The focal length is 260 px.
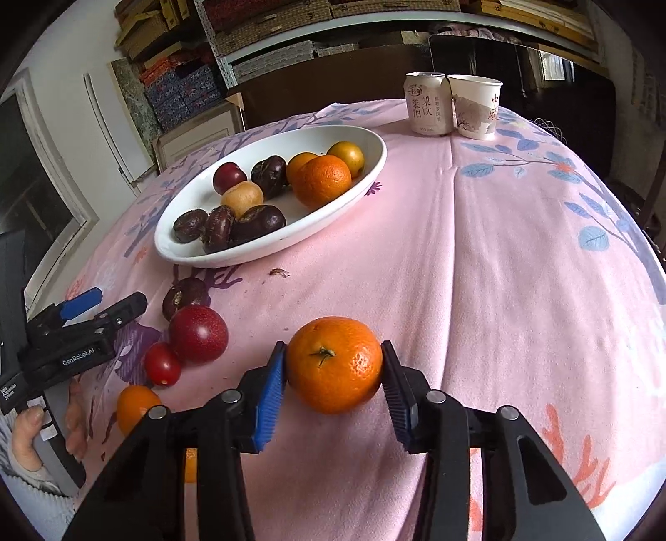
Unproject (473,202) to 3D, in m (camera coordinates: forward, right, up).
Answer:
(0.181, 0.113, 0.067)

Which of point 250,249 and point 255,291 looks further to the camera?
point 255,291

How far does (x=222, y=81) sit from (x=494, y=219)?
141.1cm

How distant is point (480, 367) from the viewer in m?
0.106

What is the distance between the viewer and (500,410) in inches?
2.53

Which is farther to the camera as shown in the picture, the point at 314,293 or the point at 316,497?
the point at 314,293

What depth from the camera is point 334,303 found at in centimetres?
15.6

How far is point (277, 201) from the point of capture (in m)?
0.237

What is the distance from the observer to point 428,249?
0.533 feet

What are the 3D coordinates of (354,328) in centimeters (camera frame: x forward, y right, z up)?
(10.5, 0.8, -1.9)

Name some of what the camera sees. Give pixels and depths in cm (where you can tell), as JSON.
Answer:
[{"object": "small orange", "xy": [135, 406], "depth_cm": 10.5}, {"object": "tangerine", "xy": [334, 364], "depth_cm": 9.5}, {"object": "water chestnut", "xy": [182, 295]}, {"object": "pink tabletop", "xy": [478, 257], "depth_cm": 14.6}, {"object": "cherry tomato", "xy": [162, 365], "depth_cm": 13.0}, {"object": "red plum", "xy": [199, 339], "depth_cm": 13.1}]

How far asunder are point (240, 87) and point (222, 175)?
42.37 inches

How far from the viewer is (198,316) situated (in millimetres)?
136

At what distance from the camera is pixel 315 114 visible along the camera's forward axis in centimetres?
43.0

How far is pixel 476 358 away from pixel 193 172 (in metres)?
0.536

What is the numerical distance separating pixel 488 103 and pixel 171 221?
0.402 metres

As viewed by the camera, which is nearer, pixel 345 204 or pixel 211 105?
pixel 345 204

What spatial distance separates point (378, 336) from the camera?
0.438 ft
